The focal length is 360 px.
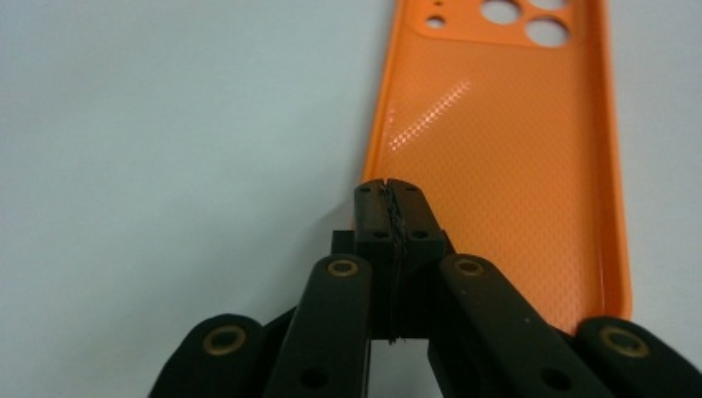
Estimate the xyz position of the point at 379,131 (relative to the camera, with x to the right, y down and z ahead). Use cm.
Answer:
(1.0, -2.3, 12.4)

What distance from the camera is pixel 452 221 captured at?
0.342 feet

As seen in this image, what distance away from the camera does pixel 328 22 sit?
0.152m

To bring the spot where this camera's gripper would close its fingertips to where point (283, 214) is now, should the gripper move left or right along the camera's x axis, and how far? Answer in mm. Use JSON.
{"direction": "left", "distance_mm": 32}

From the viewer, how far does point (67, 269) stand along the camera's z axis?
116 millimetres

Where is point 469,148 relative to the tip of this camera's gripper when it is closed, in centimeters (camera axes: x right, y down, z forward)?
(3.1, -2.5, 0.9)

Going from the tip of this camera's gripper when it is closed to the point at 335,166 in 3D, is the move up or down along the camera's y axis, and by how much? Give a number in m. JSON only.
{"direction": "up", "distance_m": 0.019}

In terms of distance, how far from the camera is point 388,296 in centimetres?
7.2

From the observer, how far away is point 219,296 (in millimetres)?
109

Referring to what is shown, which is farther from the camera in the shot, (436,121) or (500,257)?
(436,121)

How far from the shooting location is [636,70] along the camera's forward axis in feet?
0.430

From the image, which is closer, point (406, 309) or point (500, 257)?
point (406, 309)

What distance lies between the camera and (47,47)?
159 millimetres

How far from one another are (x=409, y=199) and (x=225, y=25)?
124 mm

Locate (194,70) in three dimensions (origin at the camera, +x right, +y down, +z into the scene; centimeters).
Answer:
(-6.4, -5.3, 14.7)

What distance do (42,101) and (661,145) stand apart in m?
0.233

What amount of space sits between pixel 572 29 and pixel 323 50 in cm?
9.8

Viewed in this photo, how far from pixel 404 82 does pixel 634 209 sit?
0.086 metres

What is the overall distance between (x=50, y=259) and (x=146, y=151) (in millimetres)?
47

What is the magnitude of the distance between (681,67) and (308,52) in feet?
0.456

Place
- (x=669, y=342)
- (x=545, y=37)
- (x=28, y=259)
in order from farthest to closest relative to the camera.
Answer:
(x=545, y=37), (x=28, y=259), (x=669, y=342)

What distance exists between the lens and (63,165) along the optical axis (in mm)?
133

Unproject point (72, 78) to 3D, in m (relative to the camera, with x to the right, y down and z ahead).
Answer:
(-0.118, -0.051, 0.150)

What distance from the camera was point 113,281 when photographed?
0.113 metres

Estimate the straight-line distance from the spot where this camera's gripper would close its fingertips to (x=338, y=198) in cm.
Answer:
1.7

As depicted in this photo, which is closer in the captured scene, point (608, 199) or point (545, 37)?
point (608, 199)

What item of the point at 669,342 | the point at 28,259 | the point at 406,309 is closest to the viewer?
the point at 406,309
